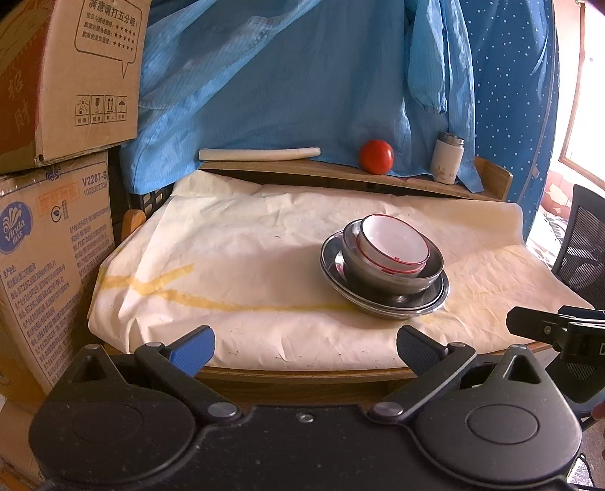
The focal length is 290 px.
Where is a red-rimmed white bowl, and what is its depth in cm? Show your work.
Position in the image: (389, 243)
Endpoints: (360, 225), (425, 264)
Size in the image = sqrt((425 - 360)^2 + (264 - 225)^2) = 76 px
Physical size: about 8.7 cm
Distance = focal length * physical size / size in the image = 290 * 8.7 / 76 = 33.2 cm
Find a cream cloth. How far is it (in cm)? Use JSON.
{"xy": [227, 256], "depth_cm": 35.7}
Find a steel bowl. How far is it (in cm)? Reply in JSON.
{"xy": [393, 283], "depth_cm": 29.0}
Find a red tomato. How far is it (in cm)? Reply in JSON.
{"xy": [377, 156], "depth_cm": 50.6}
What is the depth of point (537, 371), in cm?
6.6
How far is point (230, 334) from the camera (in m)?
0.24
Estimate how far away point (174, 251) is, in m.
0.34
